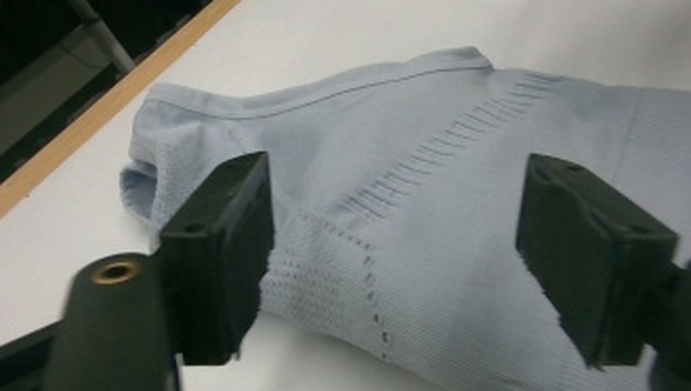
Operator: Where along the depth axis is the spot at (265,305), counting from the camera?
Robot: 18.4cm
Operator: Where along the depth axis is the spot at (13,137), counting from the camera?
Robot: 149.8cm
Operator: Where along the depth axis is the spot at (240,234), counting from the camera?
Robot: 8.6cm
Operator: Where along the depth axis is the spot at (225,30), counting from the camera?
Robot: 45.2cm
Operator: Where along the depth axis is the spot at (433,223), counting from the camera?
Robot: 15.9cm
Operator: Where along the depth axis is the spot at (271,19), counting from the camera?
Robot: 43.2cm
